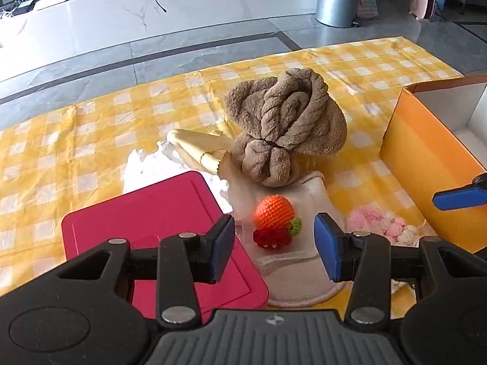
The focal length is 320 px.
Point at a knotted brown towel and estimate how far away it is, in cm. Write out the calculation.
Pixel: (288, 126)
Edge pixels: (229, 153), (330, 96)
Size in pixels = √((330 − 229)² + (153 − 96)²) = 116 px
Physical size ≈ 12.3 cm
Depth = focal length × physical size ÷ size in pixels = 320 × 12.3 ÷ 116 = 33.9 cm
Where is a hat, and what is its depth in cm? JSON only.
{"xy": [381, 223], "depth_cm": 30.6}
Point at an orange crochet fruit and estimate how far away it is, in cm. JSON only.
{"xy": [275, 217], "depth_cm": 29.5}
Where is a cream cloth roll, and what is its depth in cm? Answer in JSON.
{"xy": [197, 148], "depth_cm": 33.5}
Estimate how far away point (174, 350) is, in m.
0.050
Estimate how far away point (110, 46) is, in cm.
144.0
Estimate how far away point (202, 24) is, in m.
1.603
